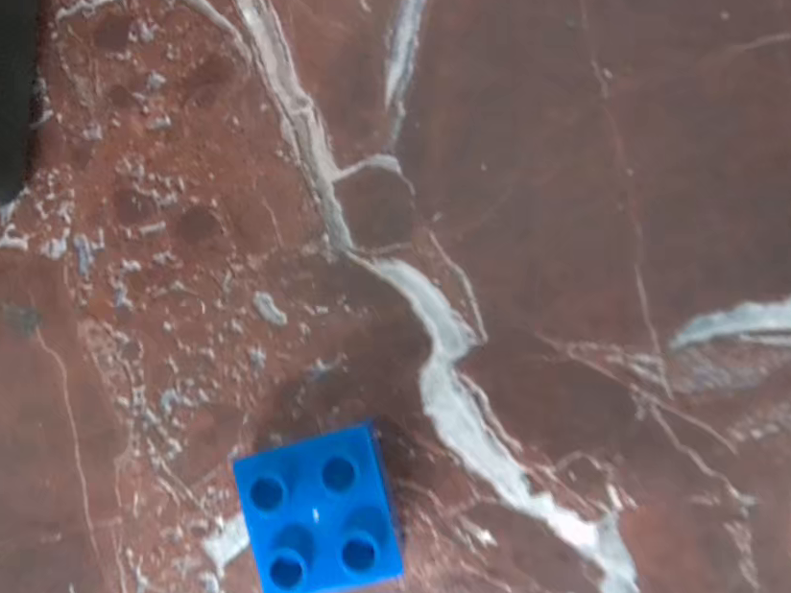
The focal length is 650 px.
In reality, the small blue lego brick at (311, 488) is 1.2 in wide.
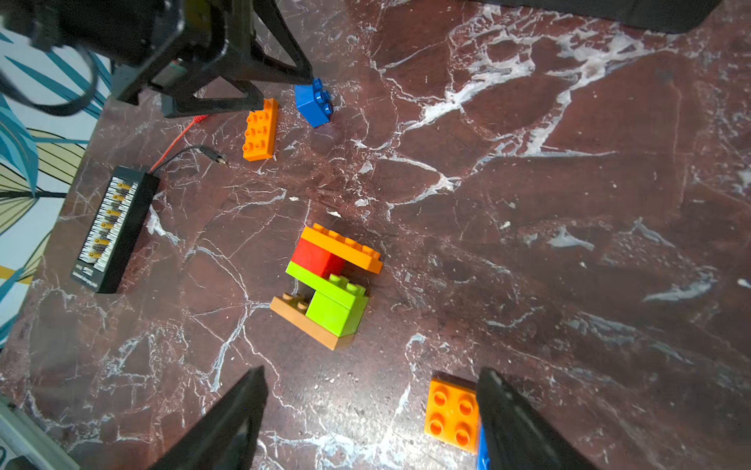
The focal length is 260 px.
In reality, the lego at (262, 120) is 1.2 in wide.
